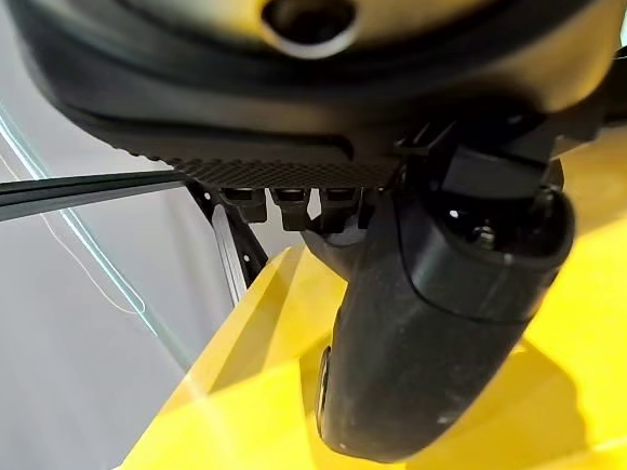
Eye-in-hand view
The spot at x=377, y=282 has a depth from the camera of 6.3 cm.
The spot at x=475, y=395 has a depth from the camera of 6.7 cm.
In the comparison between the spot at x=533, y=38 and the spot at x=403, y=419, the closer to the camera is the spot at x=533, y=38.
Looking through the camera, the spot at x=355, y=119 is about 5.2 cm away.
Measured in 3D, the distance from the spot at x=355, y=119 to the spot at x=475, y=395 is 6.1 cm.
